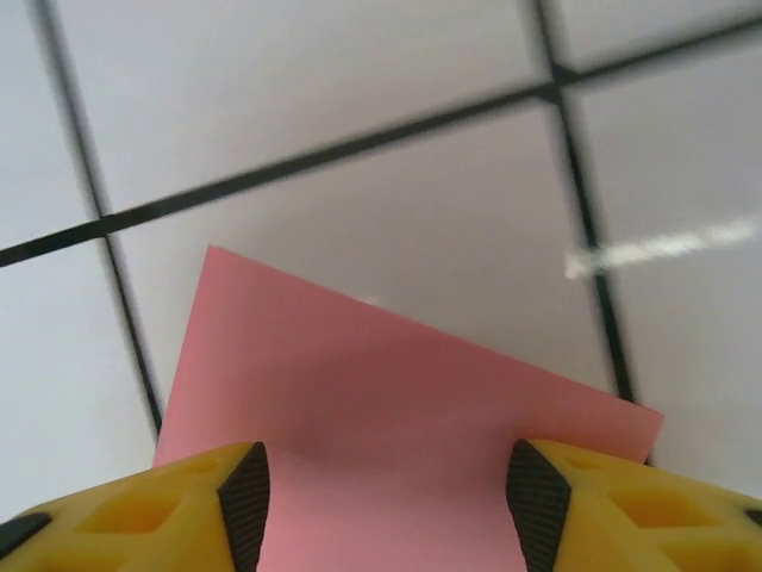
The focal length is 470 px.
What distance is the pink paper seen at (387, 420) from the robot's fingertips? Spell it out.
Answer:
one centimetre
